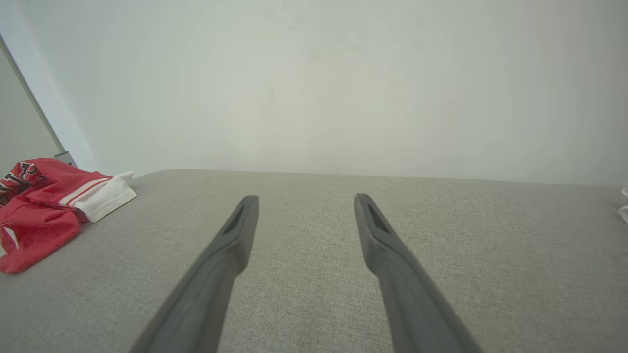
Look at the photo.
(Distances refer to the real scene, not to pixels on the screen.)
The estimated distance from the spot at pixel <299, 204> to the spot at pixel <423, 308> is 27 centimetres.
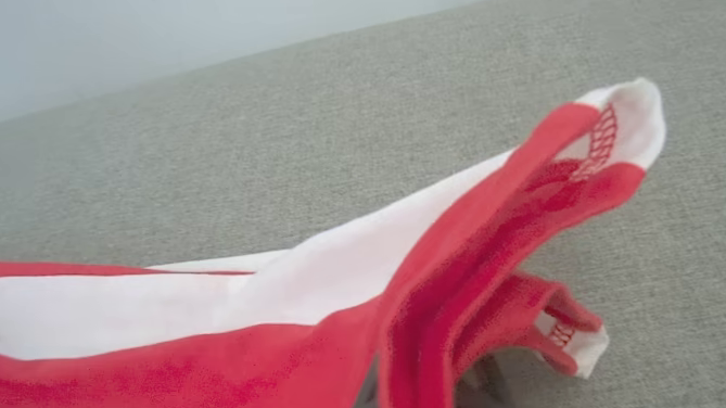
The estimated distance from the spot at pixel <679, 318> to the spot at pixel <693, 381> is 2 centimetres.
